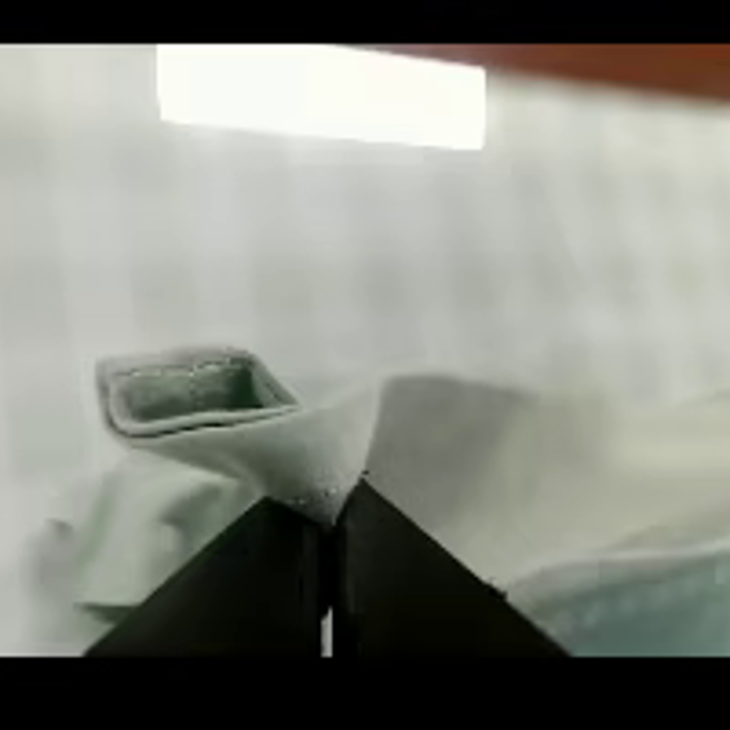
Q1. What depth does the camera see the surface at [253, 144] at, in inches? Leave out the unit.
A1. 22

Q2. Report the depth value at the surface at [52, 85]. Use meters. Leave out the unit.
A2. 0.50

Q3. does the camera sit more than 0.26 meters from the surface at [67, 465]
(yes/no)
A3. Yes

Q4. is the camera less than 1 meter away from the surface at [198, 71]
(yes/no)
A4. Yes

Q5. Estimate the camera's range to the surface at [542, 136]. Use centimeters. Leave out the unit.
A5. 71

